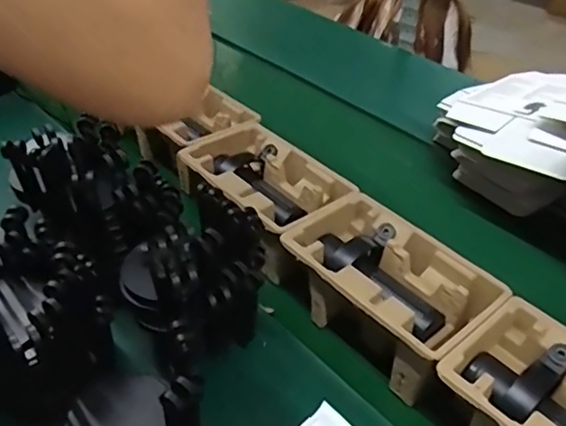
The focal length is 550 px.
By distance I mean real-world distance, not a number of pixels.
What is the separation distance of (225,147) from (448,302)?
0.390m

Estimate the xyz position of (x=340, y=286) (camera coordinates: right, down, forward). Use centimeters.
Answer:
(6.1, 7.8, 58.1)

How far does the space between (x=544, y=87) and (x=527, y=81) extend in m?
0.049

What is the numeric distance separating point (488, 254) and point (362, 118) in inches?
14.35

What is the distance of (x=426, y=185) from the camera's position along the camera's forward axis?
3.253 ft

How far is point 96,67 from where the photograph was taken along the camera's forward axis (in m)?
0.294

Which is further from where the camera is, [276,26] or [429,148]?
[276,26]

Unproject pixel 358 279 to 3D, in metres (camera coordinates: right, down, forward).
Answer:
(0.081, 0.071, 0.590)

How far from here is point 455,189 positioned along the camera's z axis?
951mm

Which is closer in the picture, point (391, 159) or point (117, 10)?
point (117, 10)

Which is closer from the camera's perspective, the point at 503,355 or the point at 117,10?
the point at 117,10

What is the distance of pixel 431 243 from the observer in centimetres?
65.1

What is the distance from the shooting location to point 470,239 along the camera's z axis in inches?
38.87

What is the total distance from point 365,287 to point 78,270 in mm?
293

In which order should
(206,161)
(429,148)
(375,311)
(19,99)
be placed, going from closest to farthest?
(375,311) → (206,161) → (429,148) → (19,99)

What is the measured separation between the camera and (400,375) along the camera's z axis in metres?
0.578

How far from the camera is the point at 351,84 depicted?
167.6cm

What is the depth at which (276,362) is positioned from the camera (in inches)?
25.19

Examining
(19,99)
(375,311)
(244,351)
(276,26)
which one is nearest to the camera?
(375,311)

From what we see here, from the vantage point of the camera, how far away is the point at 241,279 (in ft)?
1.797

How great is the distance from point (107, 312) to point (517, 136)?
2.175 feet

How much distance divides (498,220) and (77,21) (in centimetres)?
81.1

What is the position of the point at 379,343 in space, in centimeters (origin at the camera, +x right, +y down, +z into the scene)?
(11.8, 15.8, 66.5)
